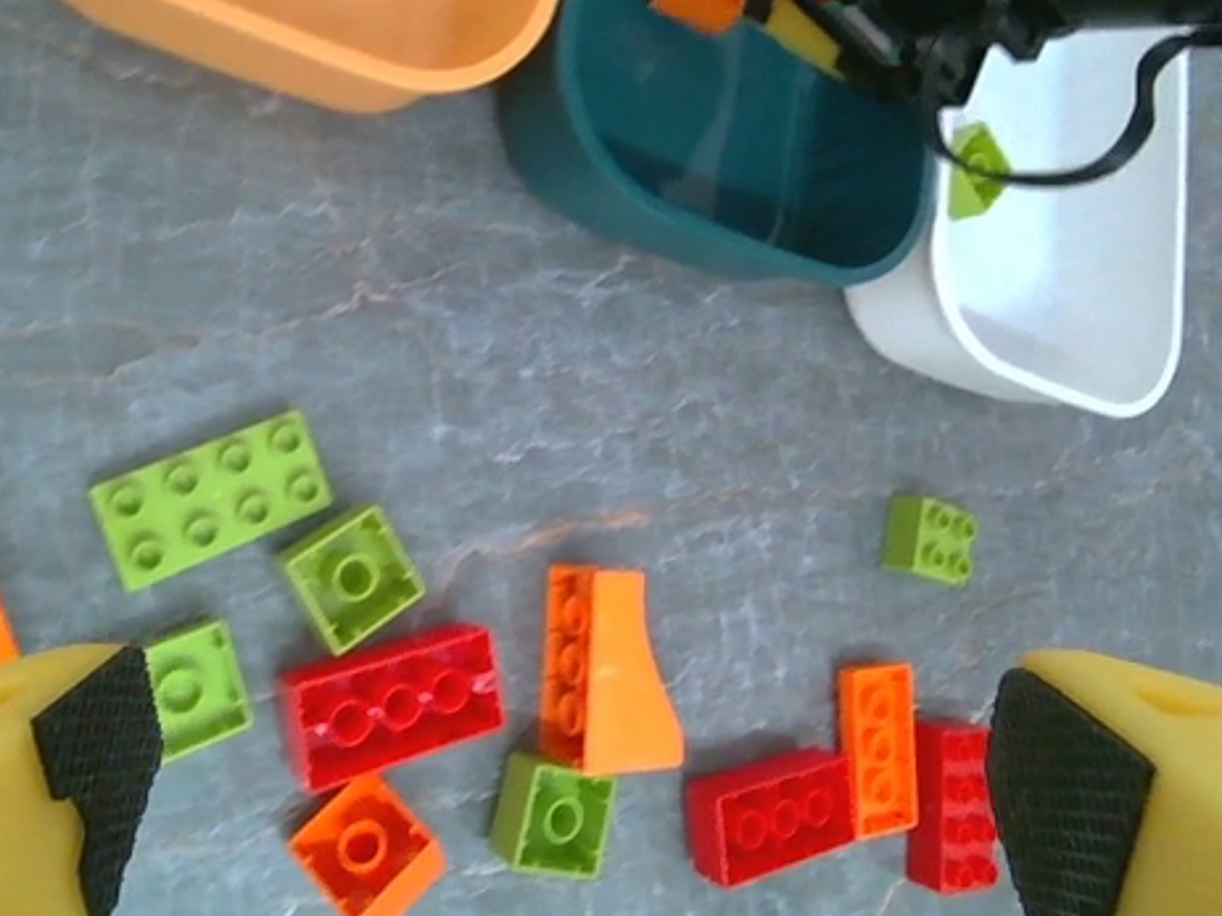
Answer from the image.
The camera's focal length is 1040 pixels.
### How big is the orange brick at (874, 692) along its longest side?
Looks like 6.5 cm.

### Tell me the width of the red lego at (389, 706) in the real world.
3.5 cm

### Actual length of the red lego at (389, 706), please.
Roughly 6.5 cm at its longest.

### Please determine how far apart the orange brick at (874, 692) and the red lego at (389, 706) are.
roughly 20.8 cm

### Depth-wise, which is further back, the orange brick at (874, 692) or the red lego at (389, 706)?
The orange brick sits farther back.

